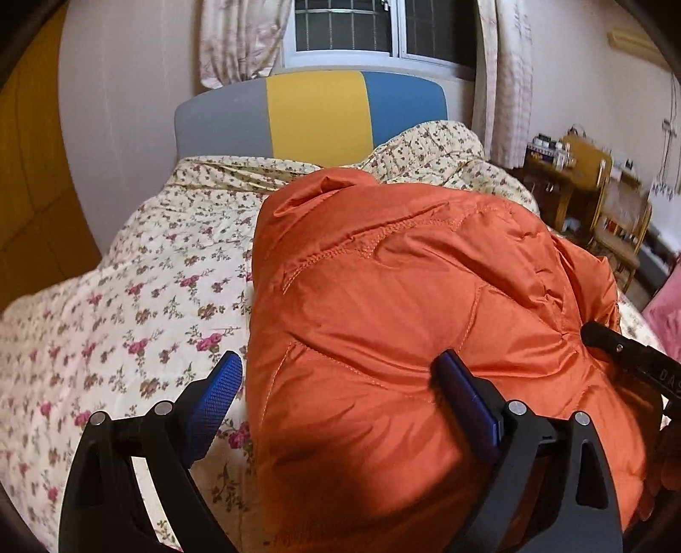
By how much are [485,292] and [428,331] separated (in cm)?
4.0

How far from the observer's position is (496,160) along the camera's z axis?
112.8 centimetres

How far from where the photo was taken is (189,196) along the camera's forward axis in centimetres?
76.5

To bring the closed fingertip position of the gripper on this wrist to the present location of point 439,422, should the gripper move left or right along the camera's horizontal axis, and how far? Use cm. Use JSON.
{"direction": "right", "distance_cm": 3.7}

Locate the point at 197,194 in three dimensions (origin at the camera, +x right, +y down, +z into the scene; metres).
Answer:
(-0.508, -0.325, 0.800)

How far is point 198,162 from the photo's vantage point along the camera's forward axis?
31.26 inches

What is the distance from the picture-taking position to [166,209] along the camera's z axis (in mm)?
637

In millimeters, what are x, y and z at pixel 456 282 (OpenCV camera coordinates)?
(56, -2, 119)

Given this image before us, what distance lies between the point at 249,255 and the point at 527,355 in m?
0.36

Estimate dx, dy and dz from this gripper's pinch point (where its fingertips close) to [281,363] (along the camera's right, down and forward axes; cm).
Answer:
(-2.6, 0.0, -1.9)

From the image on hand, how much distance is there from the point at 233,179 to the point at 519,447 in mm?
1004

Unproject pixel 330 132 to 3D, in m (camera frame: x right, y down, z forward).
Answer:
(-0.035, -0.566, 0.858)

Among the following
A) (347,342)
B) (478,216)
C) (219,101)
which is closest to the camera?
(347,342)

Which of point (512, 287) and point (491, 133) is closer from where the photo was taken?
point (512, 287)

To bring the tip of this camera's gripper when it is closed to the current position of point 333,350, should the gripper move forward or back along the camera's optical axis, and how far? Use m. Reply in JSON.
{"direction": "back", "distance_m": 0.021}

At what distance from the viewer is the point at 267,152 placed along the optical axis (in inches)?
33.47

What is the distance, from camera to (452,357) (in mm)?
99

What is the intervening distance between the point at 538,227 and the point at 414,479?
0.546 feet

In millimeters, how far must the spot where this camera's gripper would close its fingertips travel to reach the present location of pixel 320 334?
22

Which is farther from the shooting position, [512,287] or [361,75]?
[361,75]

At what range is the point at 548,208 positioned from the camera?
120.4 centimetres

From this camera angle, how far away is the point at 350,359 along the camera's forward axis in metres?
0.11

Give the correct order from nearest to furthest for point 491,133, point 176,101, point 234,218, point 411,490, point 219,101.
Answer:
point 411,490 → point 234,218 → point 219,101 → point 176,101 → point 491,133

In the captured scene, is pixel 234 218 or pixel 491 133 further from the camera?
pixel 491 133

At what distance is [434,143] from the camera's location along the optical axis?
915mm

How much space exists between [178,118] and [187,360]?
39.43 inches

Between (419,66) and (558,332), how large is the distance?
1.52 m
